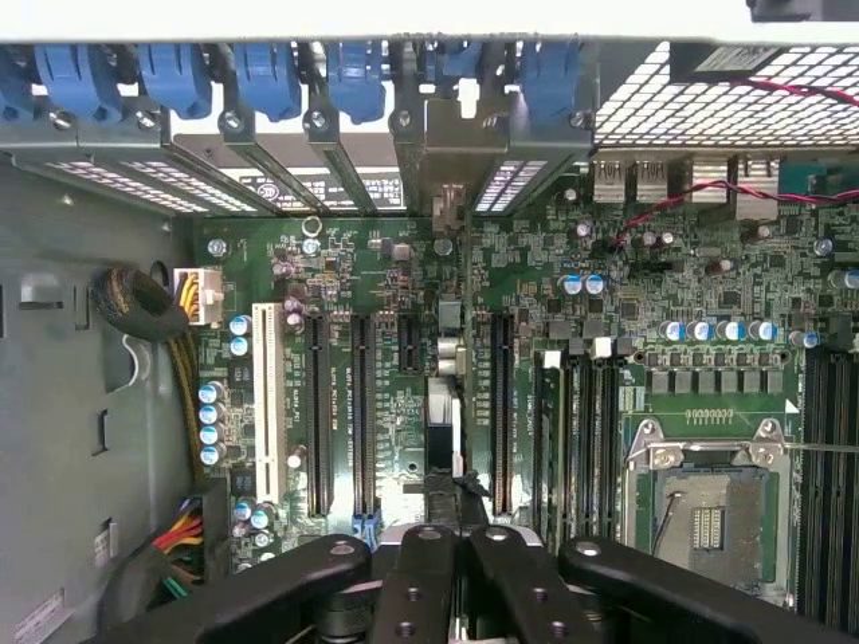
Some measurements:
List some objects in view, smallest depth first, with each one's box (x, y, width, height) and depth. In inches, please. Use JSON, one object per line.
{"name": "blue plastic clip", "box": [519, 42, 59, 81], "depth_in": 4.3}
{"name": "blue plastic clip", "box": [234, 43, 68, 79], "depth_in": 4.3}
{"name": "blue plastic clip", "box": [138, 44, 74, 75], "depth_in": 4.3}
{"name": "blue plastic clip", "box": [35, 44, 87, 79], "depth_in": 4.4}
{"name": "blue plastic clip", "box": [440, 42, 42, 36], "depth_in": 4.5}
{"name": "blue plastic clip", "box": [326, 40, 61, 85], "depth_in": 4.5}
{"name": "white power connector", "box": [173, 268, 51, 59], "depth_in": 8.5}
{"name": "white PCI slot", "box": [252, 303, 34, 201], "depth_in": 8.8}
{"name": "silver capacitor", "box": [286, 313, 19, 21], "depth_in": 8.9}
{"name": "silver capacitor", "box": [659, 321, 24, 21], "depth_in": 9.0}
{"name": "silver capacitor", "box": [748, 321, 28, 21], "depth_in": 9.1}
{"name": "black memory slot", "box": [490, 314, 24, 201], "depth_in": 9.2}
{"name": "silver capacitor", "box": [828, 270, 31, 20], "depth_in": 9.2}
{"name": "black memory slot", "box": [352, 315, 24, 200], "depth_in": 9.2}
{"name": "black memory slot", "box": [305, 315, 28, 202], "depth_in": 9.2}
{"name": "green motherboard", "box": [195, 197, 664, 408], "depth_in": 9.3}
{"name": "black memory slot", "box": [797, 349, 62, 286], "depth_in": 9.5}

